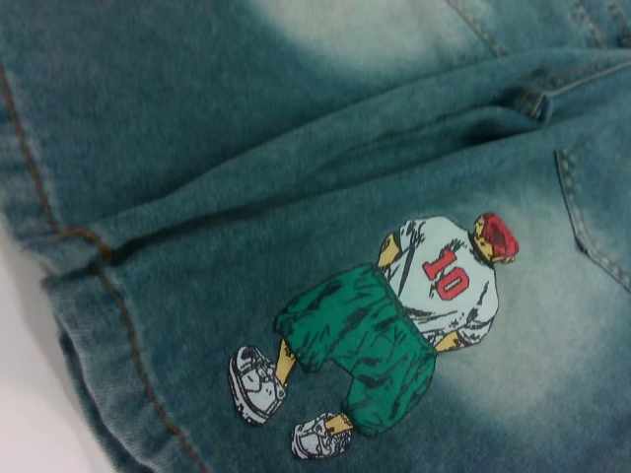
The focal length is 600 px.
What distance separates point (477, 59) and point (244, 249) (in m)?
0.205

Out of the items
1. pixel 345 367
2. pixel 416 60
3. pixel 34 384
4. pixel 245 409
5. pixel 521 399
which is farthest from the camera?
pixel 416 60

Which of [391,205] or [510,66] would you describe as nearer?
[391,205]

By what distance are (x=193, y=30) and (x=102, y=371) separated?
0.475 ft

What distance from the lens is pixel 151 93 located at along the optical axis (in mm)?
227

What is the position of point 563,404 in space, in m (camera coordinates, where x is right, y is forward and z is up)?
(0.113, 0.270, -0.073)

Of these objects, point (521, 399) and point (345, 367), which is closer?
point (345, 367)

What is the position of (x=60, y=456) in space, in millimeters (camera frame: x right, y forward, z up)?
(-70, 171, -61)

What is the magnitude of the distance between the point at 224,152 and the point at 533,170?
17.8cm

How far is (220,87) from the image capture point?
0.800ft

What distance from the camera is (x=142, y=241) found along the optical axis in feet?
0.595

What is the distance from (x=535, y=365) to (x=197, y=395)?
15.8 cm

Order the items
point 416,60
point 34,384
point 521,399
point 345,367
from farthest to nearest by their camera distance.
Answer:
1. point 416,60
2. point 521,399
3. point 345,367
4. point 34,384

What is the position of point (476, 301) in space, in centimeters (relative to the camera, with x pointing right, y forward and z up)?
(7.4, 26.7, -2.7)

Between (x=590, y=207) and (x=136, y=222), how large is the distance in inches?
10.22

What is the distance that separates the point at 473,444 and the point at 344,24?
0.656ft

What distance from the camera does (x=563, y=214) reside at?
1.056 ft

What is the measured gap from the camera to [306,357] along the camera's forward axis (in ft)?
0.705

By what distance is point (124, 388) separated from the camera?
17.7cm

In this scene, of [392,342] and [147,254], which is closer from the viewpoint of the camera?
[147,254]

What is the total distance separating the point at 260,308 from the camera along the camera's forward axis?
0.694ft

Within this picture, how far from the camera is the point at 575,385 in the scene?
278 mm

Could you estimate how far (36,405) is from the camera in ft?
0.566
